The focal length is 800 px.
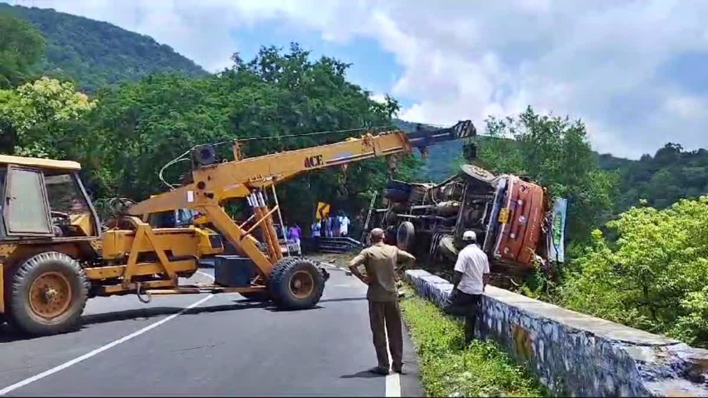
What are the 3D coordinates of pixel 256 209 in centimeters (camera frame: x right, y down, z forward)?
(-200, 22, 1642)

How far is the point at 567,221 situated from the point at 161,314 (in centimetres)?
2161

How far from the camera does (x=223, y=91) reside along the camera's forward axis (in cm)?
4025

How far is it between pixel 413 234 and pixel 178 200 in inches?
355

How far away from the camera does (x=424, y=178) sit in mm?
40688

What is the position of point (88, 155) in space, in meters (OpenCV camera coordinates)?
(-12.64, -2.08, 38.19)

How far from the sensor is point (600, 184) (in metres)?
34.6

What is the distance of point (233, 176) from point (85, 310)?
155 inches

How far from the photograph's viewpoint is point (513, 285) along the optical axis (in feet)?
59.5

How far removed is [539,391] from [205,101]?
3171 centimetres

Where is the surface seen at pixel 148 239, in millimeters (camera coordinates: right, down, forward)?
(-3753, 734, 14664)

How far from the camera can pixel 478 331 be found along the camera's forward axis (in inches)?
423

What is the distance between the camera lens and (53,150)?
38250mm

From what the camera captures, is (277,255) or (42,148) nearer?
(277,255)

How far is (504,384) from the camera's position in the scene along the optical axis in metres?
7.98

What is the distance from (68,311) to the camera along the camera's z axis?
12.7 m

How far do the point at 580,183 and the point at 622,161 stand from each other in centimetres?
3206

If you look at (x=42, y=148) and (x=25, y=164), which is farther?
(x=42, y=148)

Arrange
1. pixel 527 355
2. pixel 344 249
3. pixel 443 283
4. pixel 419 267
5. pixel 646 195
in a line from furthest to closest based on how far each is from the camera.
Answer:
pixel 646 195 → pixel 344 249 → pixel 419 267 → pixel 443 283 → pixel 527 355

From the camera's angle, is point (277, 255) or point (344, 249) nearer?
point (277, 255)

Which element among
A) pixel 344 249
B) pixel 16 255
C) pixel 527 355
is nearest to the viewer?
pixel 527 355

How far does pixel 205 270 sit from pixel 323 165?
804 centimetres

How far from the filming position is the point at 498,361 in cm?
906
